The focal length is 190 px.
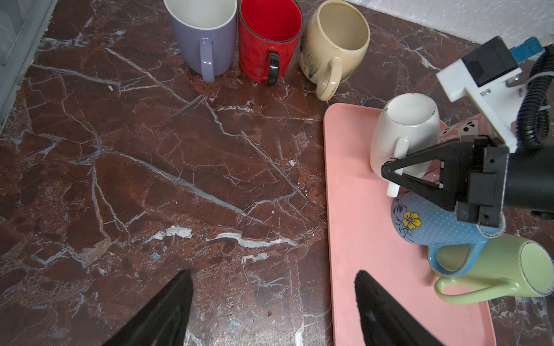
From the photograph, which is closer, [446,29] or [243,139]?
[243,139]

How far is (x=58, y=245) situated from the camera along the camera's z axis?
224 mm

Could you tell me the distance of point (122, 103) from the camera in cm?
27.5

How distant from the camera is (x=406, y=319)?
65 mm

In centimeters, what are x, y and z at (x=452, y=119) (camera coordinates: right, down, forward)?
(37.4, -10.5, 41.1)

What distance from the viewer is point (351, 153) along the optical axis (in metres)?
0.33

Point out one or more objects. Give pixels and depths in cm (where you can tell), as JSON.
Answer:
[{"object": "blue flowered mug", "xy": [434, 224], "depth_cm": 26.4}, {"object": "green mug", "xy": [509, 270]}, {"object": "pink tray", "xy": [356, 239], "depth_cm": 29.9}, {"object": "white mug", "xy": [404, 128], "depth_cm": 23.3}]

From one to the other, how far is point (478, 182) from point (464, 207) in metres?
0.03

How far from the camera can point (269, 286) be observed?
262 millimetres

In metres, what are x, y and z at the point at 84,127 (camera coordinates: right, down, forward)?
(-0.255, -0.056, 0.258)

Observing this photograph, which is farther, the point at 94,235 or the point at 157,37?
the point at 157,37

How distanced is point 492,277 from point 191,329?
376mm

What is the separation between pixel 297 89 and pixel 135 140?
262mm

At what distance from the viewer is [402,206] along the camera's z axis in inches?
12.06

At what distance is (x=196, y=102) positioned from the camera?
0.978 feet

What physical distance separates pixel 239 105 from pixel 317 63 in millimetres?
135

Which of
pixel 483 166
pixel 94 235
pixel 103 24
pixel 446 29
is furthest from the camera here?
pixel 446 29

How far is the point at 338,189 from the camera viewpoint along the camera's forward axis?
31.2 cm
